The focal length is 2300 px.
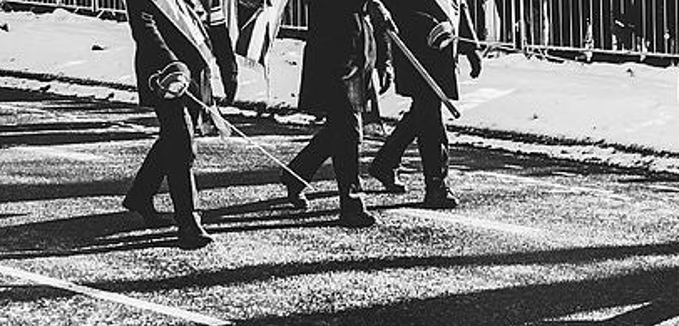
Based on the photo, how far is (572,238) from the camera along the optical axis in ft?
37.0

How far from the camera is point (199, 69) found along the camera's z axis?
11.1 metres

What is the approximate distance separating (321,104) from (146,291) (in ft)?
7.44

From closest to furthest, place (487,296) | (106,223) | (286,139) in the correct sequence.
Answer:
(487,296)
(106,223)
(286,139)

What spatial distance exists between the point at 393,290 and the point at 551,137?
6.09m

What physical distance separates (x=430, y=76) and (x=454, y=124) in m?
4.51

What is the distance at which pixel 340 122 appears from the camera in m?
11.7

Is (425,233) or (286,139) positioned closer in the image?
(425,233)

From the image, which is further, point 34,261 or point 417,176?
point 417,176

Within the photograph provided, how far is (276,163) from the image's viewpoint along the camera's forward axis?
538 inches

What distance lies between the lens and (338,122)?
1174 cm

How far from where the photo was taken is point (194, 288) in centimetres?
991

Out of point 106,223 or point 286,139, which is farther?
point 286,139

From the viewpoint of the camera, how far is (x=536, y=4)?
20042mm

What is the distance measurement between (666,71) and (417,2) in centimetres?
719

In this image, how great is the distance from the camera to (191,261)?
34.8 ft

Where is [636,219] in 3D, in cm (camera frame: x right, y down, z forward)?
(155, 30, 1193)

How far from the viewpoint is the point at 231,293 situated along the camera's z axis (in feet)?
32.1

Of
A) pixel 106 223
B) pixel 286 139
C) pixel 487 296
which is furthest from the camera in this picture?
pixel 286 139

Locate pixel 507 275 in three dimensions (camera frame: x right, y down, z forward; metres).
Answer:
(0.75, 0.50, 10.23)

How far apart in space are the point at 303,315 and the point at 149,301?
70 cm

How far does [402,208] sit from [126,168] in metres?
2.28

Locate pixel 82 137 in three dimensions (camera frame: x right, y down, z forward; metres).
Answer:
(-1.71, -0.17, 15.47)
